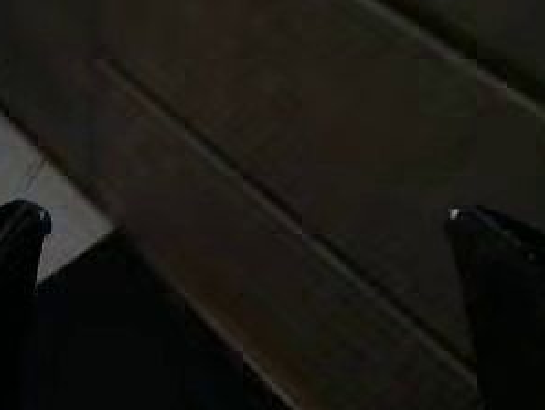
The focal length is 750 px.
Depth to the spot at column 202, row 260, please. Use a full sentence. -> The distance from the camera to the spot at column 202, row 260 is 0.807 meters.
distance camera the spot at column 299, row 72
Use a full sentence. -> By my estimate, the spot at column 299, row 72 is 0.532 meters from the camera.
Depth-wise, which is further back, the spot at column 256, row 72 or the spot at column 481, row 222? Use a full sentence. -> Between the spot at column 256, row 72 and the spot at column 481, row 222, the one lying at greater depth is the spot at column 256, row 72.
How far is the spot at column 249, row 64 from where the picture was taken? Use a full sentence. -> Looking through the camera, the spot at column 249, row 64 is about 0.564 meters away.
So how far away from us is the spot at column 439, row 169 in this picture? Use a full sentence. -> Seen from the camera, the spot at column 439, row 169 lies at a depth of 0.492 meters.
what is distance of the spot at column 72, row 275 to the camera
Use a full sentence. -> The camera is separated from the spot at column 72, row 275 by 0.885 meters.
